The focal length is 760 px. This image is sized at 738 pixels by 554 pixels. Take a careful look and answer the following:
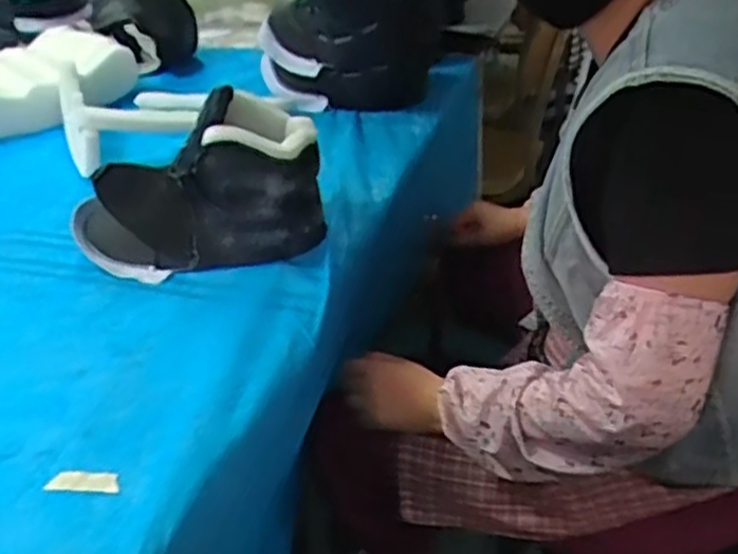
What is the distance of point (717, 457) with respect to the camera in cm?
71.5

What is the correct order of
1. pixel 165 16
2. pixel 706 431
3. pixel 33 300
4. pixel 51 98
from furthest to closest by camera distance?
pixel 165 16 > pixel 51 98 > pixel 33 300 > pixel 706 431

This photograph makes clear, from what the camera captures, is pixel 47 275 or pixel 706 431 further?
pixel 47 275

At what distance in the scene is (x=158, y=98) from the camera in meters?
1.143

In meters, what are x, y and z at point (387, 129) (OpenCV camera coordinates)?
(0.026, -0.210, 1.082)

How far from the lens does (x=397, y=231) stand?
91.0cm

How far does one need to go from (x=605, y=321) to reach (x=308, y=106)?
2.105ft

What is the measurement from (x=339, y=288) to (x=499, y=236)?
450mm

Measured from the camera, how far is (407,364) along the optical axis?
0.817 meters

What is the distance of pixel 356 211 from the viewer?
0.877 meters

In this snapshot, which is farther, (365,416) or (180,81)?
(180,81)

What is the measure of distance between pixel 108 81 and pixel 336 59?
1.243 feet

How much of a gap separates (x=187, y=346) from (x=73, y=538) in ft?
0.674

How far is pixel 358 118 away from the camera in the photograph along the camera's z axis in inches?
43.04

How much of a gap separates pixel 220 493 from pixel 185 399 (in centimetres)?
8.4

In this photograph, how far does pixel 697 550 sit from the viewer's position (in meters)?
0.861

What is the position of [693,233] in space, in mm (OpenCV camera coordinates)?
(364, -49, 856)

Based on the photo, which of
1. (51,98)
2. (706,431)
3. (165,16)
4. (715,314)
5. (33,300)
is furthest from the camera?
(165,16)

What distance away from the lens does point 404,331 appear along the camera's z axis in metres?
1.091

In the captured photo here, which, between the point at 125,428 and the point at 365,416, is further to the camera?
the point at 365,416

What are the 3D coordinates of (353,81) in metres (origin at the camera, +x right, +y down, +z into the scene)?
(-0.022, -0.274, 1.069)

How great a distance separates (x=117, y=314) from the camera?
0.750 m

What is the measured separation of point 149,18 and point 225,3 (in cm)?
25.4
